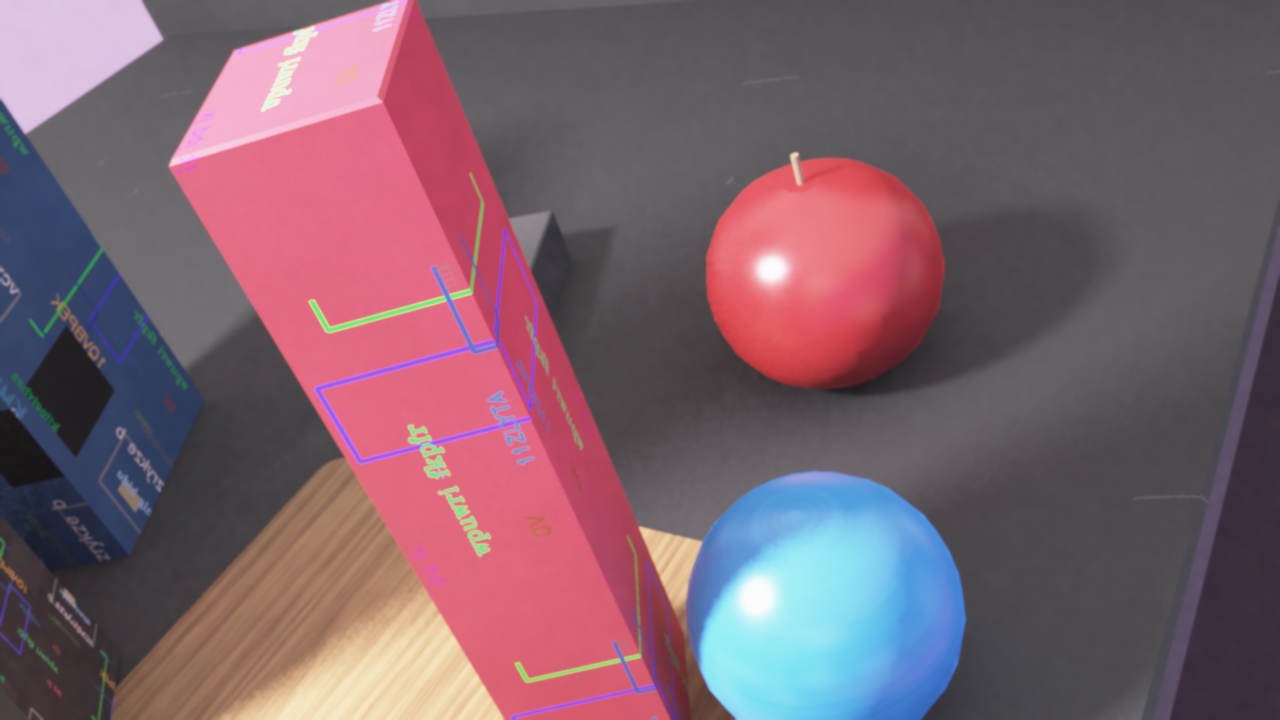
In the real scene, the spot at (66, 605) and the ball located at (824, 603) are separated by 0.256 m, point to point.
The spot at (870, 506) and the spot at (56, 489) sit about 0.302 m from each other.
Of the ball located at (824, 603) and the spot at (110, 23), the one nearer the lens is the ball located at (824, 603).
